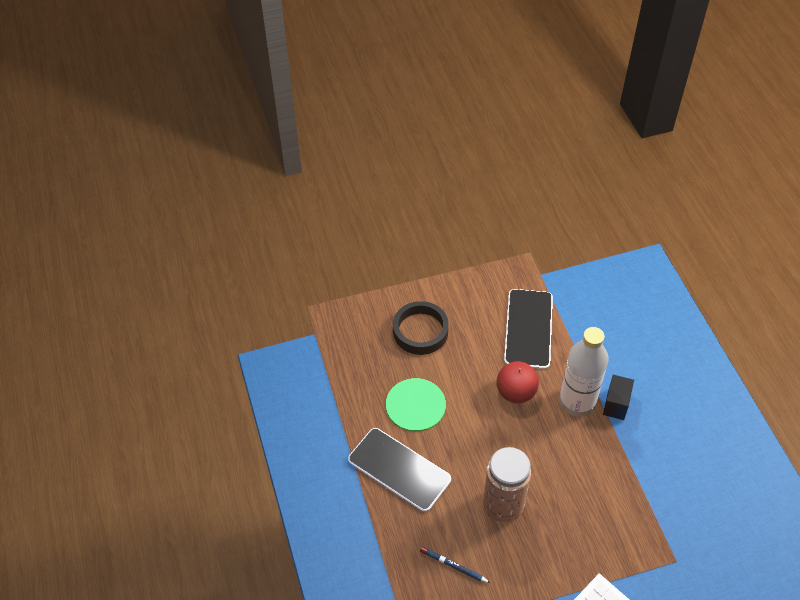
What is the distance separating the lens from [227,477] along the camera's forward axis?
8.408ft

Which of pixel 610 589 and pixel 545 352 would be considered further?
pixel 545 352

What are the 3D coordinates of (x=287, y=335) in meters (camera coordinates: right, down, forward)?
(-0.300, 0.095, 2.809)

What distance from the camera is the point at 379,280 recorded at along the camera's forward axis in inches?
114.77

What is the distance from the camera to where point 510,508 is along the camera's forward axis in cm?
154.9

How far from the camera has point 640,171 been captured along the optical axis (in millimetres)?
3150

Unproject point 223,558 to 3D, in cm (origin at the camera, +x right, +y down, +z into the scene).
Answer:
(-41.0, 60.0, 244.1)

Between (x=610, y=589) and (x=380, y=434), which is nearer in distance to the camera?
(x=610, y=589)

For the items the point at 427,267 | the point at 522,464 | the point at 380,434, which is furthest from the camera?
the point at 427,267

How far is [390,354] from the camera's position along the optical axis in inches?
69.79

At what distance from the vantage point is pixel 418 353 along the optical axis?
1.769 meters

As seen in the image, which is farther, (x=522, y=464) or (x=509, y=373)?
(x=509, y=373)

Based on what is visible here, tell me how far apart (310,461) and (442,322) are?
1.090 ft

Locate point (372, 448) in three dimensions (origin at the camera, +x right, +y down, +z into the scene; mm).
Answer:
(-43, 234, 1659)

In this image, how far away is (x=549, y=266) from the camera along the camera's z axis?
2.940 m

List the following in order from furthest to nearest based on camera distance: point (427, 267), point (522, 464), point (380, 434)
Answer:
1. point (427, 267)
2. point (380, 434)
3. point (522, 464)

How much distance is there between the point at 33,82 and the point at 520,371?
7.716 feet

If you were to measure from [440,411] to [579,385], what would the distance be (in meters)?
0.230

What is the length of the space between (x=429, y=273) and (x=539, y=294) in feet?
3.634

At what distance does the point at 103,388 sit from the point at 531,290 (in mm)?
1347

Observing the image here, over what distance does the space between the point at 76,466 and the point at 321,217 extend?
981 mm

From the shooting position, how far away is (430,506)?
1600mm

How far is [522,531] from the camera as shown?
62.34 inches
